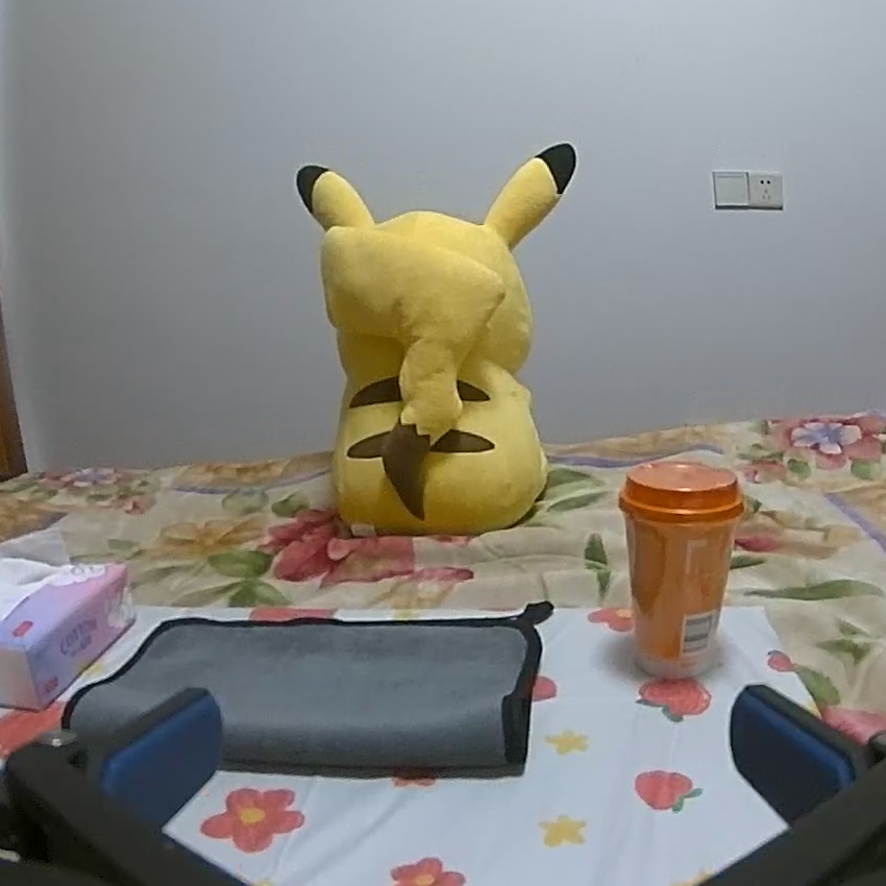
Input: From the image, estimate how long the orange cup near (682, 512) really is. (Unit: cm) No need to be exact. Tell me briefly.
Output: 14 cm end to end.
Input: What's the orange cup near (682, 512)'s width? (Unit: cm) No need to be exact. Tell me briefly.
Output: 6 cm
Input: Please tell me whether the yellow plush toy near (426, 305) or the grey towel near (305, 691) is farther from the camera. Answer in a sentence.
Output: The yellow plush toy is more distant.
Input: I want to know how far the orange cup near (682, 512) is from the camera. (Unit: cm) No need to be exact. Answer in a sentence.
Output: It's 45 cm away.
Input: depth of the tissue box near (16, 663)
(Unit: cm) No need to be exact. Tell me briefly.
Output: Close to 47 cm.
